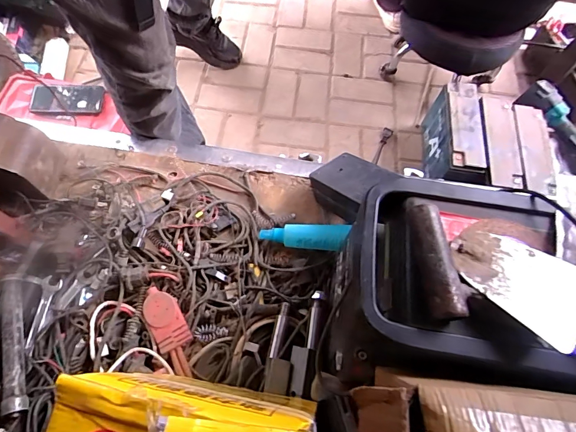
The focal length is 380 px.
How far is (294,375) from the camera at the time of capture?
0.473 m

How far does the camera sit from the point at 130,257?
0.546 meters

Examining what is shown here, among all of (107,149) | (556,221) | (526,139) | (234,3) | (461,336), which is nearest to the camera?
(461,336)

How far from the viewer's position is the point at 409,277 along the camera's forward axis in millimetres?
353

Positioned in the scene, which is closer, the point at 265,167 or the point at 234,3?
the point at 265,167

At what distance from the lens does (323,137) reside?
105.2 cm

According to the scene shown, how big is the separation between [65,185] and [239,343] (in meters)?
0.391

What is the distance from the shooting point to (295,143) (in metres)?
1.048

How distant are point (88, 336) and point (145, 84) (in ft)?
1.206

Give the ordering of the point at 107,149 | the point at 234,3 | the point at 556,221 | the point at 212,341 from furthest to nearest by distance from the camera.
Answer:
the point at 234,3
the point at 107,149
the point at 212,341
the point at 556,221

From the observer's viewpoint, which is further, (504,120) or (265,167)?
(504,120)

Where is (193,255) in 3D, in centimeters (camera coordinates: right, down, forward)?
(-14.5, 6.0, 56.5)

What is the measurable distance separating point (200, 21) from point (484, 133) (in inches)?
29.38

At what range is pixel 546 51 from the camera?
1093 mm

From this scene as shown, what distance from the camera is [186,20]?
3.101ft

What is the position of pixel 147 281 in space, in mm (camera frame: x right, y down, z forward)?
(-202, 95, 527)

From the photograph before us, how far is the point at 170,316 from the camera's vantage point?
0.505m

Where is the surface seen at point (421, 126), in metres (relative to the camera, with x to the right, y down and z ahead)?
(0.361, -0.246, 1.054)

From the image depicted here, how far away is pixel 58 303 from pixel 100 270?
0.068 m

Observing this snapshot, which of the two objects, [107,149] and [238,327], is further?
[107,149]

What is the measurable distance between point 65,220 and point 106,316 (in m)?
0.176

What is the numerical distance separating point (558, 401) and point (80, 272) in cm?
55.3

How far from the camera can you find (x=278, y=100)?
3.661 feet
